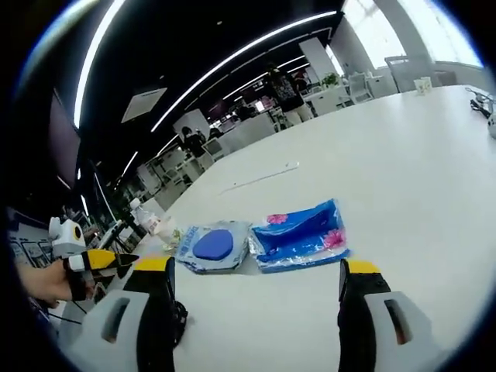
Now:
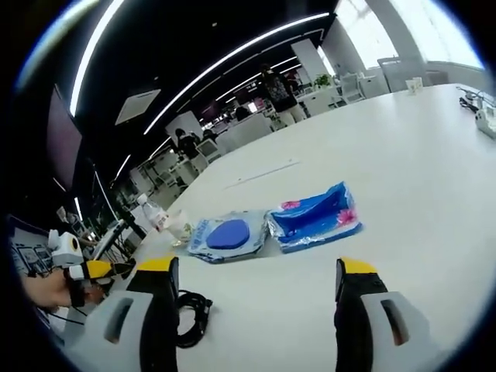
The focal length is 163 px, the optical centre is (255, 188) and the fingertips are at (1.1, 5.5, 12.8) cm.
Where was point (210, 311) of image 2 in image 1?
[187, 322]
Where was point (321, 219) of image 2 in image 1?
[305, 239]
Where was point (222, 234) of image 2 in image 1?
[208, 244]
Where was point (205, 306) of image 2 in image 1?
[182, 316]
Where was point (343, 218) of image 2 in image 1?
[331, 240]
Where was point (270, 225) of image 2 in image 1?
[250, 241]
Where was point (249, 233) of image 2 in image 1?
[232, 246]
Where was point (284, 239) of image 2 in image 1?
[264, 257]
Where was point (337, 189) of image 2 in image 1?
[325, 207]
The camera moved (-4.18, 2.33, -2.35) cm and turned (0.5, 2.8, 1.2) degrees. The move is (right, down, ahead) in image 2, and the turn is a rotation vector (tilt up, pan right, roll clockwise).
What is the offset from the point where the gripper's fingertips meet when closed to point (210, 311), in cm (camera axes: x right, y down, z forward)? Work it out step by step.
In image 1: (187, 322)
Lens distortion: too large to triangulate
Depth ≈ 19.3 cm
Right of the camera ≈ -7.0 cm
Down from the camera ≈ 19.1 cm
From the fingertips = (right, down, depth) − fingertips = (-7.0, 19.1, 19.3) − (1.1, 5.5, 12.8) = (-8.1, 13.6, 6.5) cm
If I closed now, would that point be between the fingertips? no
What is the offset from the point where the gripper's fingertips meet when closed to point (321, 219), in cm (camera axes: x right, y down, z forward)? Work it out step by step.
In image 1: (305, 239)
Lens distortion: too large to triangulate
Depth ≈ 24.0 cm
Right of the camera ≈ 10.4 cm
Down from the camera ≈ 4.9 cm
From the fingertips = (right, down, depth) − fingertips = (10.4, 4.9, 24.0) − (1.1, 5.5, 12.8) = (9.3, -0.6, 11.2) cm
If I closed now, would that point be between the fingertips? no
